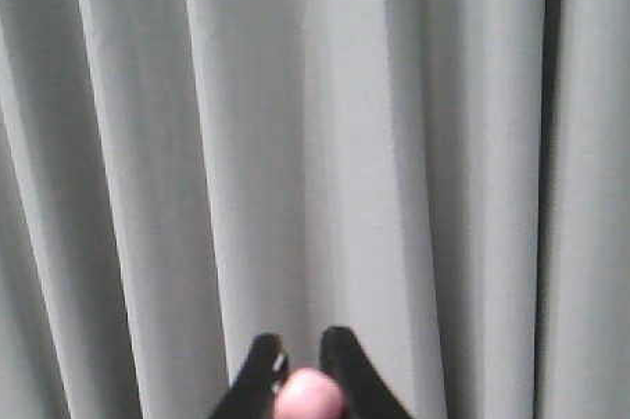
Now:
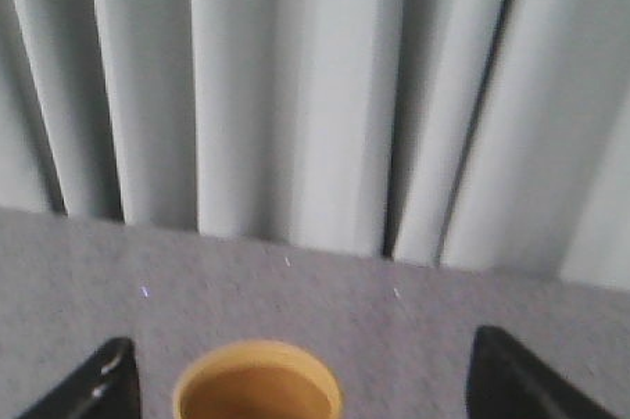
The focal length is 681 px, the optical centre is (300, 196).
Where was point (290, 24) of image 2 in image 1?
[326, 316]
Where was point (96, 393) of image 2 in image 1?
on the gripper
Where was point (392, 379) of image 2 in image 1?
out of view
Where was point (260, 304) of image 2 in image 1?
out of view
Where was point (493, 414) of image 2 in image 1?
on the gripper
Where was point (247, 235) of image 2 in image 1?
out of view
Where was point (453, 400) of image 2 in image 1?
out of view
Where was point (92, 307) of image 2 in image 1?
out of view
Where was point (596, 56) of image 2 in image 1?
out of view
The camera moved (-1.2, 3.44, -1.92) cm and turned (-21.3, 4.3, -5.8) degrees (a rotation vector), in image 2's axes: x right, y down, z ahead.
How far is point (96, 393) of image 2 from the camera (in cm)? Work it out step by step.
Same point in image 1: it moves with the camera, so can't triangulate
Depth ≈ 9.2 cm
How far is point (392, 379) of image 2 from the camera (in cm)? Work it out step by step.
Same point in image 1: out of view, so can't triangulate
Depth ≈ 52.2 cm
